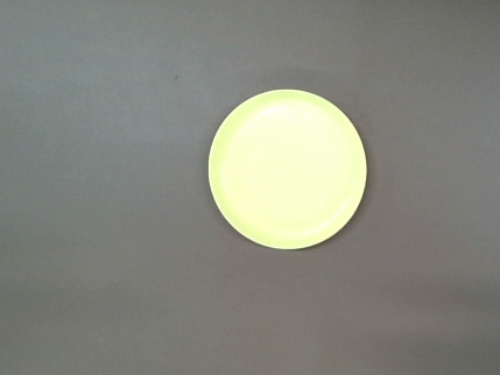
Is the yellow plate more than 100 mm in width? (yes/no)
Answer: Yes
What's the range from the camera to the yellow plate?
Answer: 534 mm
